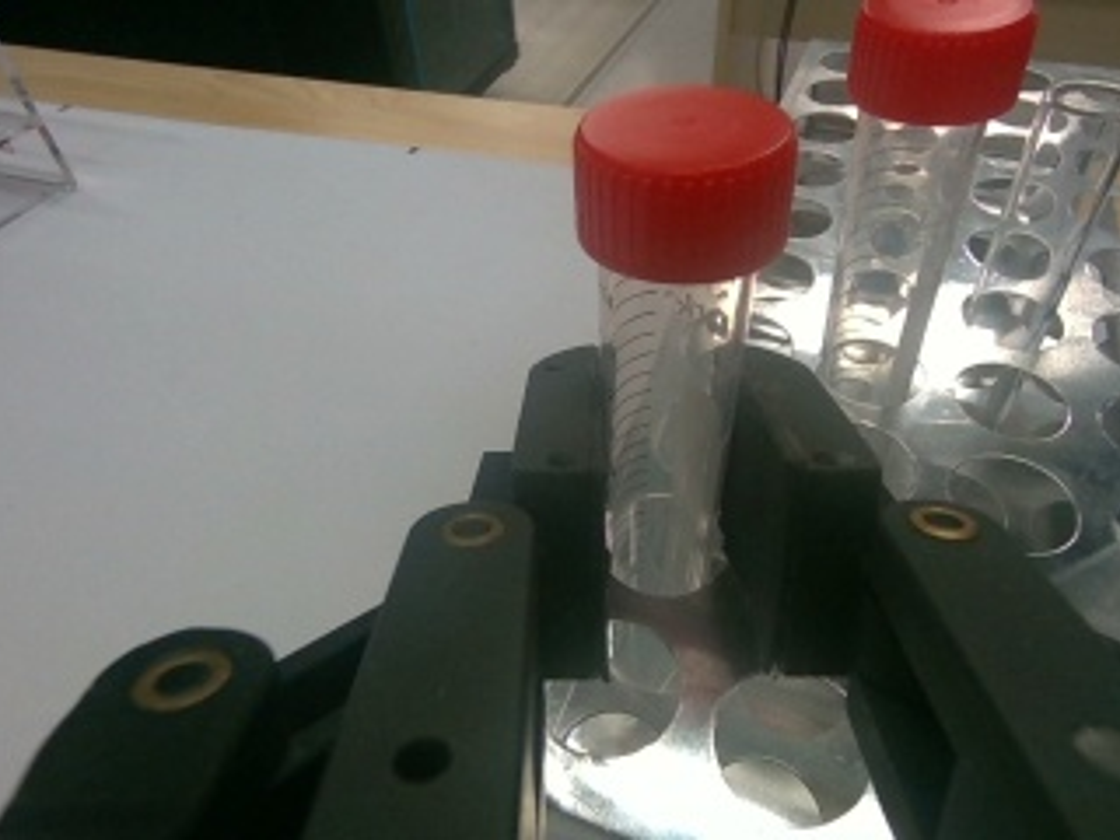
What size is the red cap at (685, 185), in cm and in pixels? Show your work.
Physical span ≈ 1.9 cm
Opposite edges: (575, 185), (792, 185)
Apparent span = 792 − 575 = 217 px
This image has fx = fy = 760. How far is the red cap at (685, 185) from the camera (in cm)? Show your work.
Distance = focal length × physical span / apparent span = 760 × 1.9 / 217 = 6.7 cm
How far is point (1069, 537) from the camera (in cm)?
11.0
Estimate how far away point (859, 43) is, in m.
0.095
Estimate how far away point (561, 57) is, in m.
2.138
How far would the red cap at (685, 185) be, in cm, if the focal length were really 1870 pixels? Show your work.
Distance = focal length × physical span / apparent span = 1870 × 1.9 / 217 = 16.4 cm
